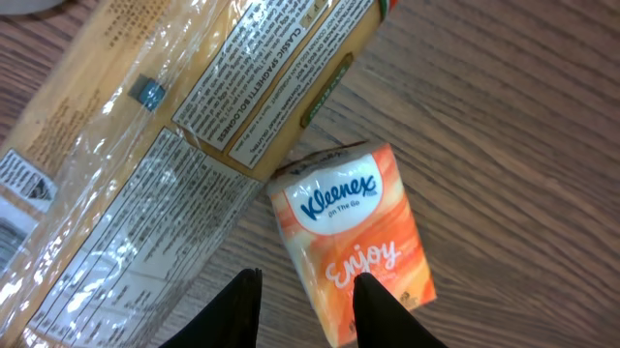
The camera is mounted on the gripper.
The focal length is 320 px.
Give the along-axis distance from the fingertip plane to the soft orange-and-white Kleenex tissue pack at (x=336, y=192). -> 0.030m along the approach axis.
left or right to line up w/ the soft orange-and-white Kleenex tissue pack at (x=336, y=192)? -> I'm going with right.
